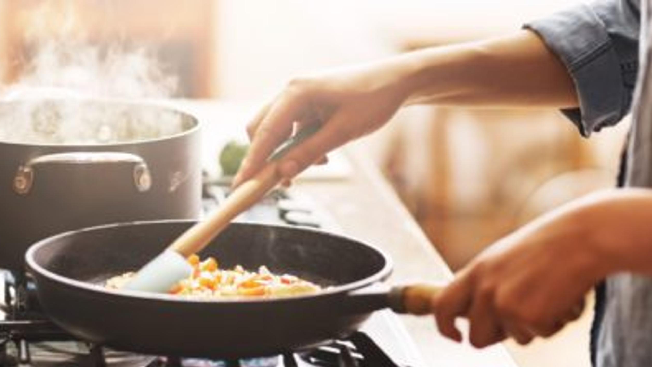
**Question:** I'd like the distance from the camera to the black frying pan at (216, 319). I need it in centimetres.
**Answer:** 152.5 centimetres

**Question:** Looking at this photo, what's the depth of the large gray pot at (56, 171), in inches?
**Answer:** 68.1 inches

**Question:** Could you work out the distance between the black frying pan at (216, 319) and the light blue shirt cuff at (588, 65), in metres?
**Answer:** 0.428 metres

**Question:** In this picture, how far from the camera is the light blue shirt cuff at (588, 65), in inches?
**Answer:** 68.3 inches

